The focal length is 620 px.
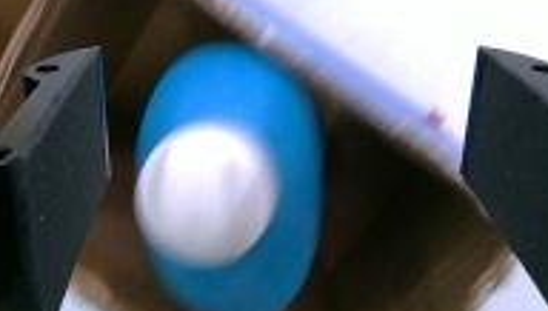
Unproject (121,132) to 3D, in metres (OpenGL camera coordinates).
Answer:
(-0.085, 0.013, -0.340)

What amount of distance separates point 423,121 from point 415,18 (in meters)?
0.054

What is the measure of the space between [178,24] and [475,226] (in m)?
0.191

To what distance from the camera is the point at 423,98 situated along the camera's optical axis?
0.329 metres

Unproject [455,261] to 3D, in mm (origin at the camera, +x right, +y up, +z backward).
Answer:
(61, -35, -220)

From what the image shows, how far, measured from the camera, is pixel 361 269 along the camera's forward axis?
1.004 ft

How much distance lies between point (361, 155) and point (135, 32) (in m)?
0.138

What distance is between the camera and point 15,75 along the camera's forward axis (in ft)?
0.595

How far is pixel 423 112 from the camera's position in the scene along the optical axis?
0.330 m

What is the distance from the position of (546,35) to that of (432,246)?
14.1cm

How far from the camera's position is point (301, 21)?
0.325m

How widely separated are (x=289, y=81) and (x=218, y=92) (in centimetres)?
2.5

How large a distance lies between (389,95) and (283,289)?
0.567 ft

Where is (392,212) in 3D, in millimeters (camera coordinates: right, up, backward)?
(59, -28, -324)

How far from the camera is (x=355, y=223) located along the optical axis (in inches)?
13.66

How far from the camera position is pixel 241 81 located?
0.554 ft

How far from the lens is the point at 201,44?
1.102 ft

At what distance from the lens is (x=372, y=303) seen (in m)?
0.263
